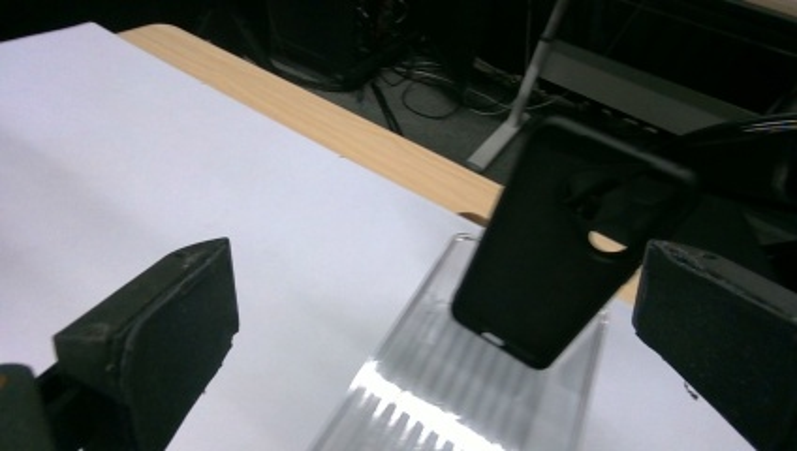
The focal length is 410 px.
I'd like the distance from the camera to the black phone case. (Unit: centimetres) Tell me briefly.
That's 18.9 cm.
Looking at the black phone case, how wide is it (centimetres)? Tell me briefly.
Something like 7.3 cm.
